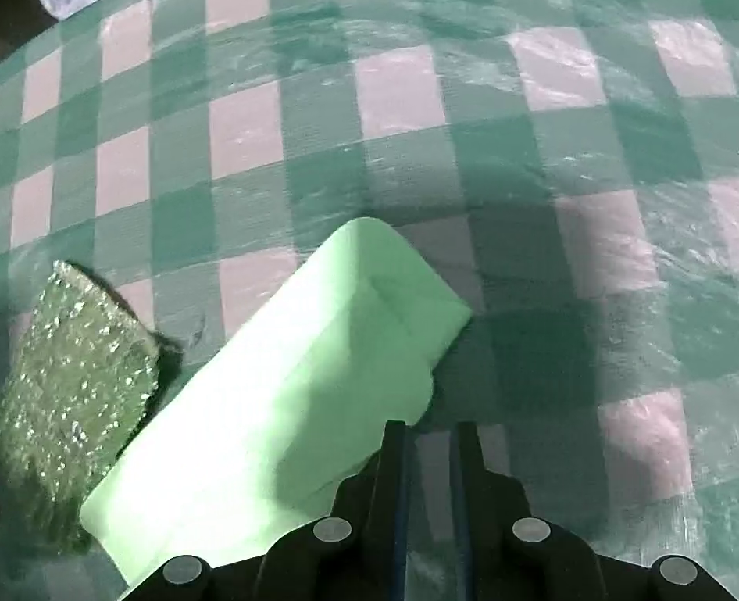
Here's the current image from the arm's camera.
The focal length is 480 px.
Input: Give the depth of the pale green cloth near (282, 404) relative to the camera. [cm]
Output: 13.4 cm
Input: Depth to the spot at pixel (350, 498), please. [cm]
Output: 8.5 cm
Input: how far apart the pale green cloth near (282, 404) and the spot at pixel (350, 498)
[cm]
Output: 5.5 cm
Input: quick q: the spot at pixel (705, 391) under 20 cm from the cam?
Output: yes
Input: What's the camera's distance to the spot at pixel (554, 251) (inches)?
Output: 6.0 in
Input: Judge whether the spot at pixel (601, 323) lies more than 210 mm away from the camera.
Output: no
